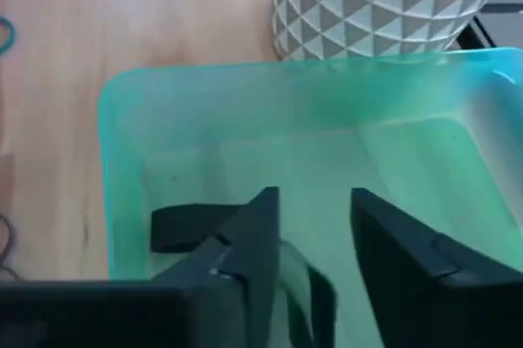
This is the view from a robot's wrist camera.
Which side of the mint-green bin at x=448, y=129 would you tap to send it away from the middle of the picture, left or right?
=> left
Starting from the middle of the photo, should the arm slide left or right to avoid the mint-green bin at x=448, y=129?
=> left
